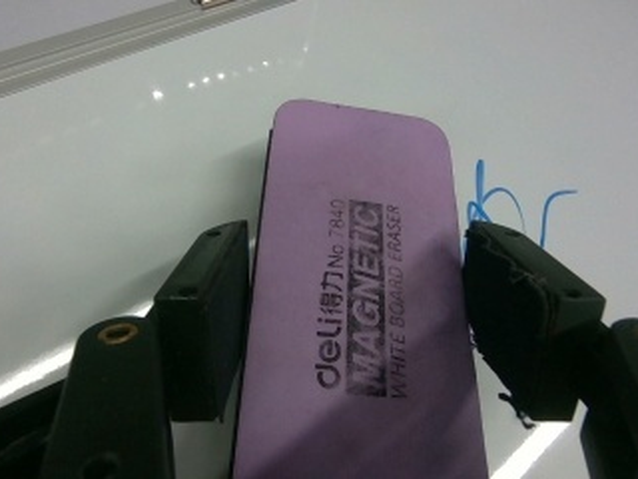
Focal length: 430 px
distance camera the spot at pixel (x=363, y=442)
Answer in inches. The depth is 3.0 in.
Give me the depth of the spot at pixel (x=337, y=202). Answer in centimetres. Maybe 9.6 cm.
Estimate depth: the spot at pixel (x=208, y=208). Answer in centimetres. The spot at pixel (x=208, y=208) sits about 13.3 cm away.
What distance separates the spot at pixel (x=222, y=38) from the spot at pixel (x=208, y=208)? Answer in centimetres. They're about 7.6 cm apart.
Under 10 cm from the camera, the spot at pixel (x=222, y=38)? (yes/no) no
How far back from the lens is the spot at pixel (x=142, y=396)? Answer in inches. Maybe 2.1 in.
